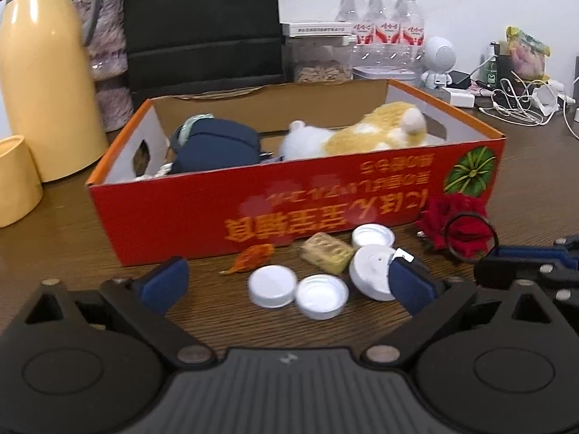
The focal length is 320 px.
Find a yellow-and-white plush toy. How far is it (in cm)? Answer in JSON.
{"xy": [357, 134], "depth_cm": 23.3}
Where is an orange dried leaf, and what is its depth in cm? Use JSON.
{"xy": [253, 257], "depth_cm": 21.1}
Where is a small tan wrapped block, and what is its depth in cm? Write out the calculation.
Position in the image: (325, 253)
Opposite edges: (317, 268), (334, 237)
Size in pixels = √((334 − 317)² + (268 − 237)²) = 35 px
Real size ≈ 2.5 cm
Depth = focal length × real size / size in pixels = 320 × 2.5 / 35 = 22.9 cm
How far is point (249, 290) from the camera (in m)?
0.189
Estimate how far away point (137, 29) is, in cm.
42.8
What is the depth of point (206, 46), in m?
0.464
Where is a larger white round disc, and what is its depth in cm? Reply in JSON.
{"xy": [369, 271], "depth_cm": 18.4}
